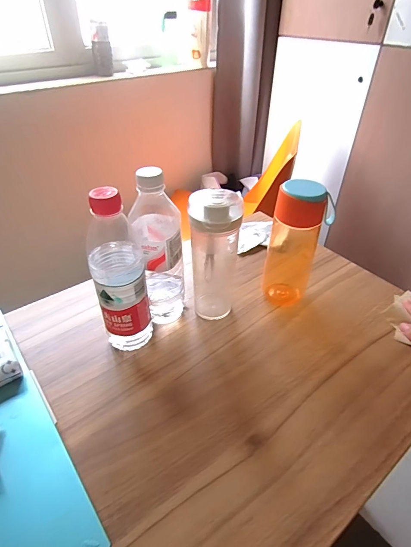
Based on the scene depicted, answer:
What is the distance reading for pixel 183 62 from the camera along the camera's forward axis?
1399 mm

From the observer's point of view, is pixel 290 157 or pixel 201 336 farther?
pixel 290 157

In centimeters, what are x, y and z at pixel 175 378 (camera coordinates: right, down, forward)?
(-3.8, 13.6, 43.0)

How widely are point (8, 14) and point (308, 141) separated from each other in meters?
1.16

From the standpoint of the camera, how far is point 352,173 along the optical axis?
1.27 m

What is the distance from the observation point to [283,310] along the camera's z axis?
0.53 metres

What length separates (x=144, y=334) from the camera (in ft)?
1.53

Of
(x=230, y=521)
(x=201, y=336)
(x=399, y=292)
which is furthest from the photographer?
(x=399, y=292)

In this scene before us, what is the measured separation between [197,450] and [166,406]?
0.210ft

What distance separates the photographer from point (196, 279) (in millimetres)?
486

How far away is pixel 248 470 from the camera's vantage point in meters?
0.35

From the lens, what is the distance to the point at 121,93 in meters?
1.35

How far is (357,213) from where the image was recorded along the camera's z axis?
1278 millimetres

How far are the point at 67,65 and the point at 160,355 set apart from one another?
47.50 inches

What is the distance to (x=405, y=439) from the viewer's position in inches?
14.58

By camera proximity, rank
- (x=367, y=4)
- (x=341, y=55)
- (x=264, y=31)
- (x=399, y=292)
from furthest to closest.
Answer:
(x=264, y=31) → (x=341, y=55) → (x=367, y=4) → (x=399, y=292)

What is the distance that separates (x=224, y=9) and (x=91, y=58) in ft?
1.89

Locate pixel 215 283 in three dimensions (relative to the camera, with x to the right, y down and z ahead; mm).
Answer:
(17, 17, 545)

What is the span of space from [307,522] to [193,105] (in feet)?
5.21

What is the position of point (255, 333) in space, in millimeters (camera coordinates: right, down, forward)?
(73, 88, 489)

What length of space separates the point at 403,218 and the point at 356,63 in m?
0.57

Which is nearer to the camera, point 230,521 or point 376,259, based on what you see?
point 230,521
